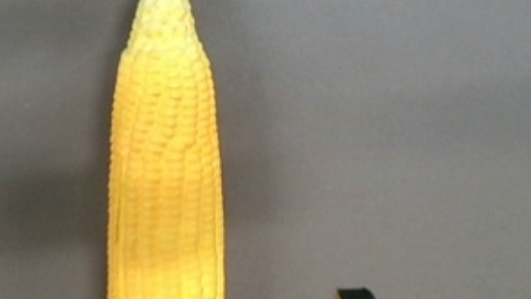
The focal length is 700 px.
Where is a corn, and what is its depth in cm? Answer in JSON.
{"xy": [164, 231], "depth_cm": 25.5}
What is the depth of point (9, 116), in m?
0.301
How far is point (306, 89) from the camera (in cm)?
29.9
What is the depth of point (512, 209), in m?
0.306
